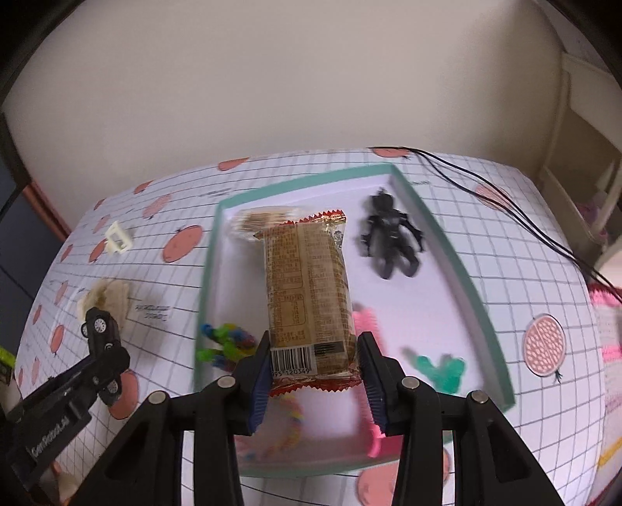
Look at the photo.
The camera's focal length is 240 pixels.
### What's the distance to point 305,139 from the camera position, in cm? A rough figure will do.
It's roughly 39 cm from the lens.

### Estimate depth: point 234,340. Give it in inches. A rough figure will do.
Roughly 6 in from the viewpoint.

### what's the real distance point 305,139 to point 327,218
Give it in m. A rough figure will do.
It's about 0.34 m.

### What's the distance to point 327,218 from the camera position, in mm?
I'd say 132 mm.

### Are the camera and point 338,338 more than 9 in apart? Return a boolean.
False

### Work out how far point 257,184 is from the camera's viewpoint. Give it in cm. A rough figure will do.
34 cm or so.

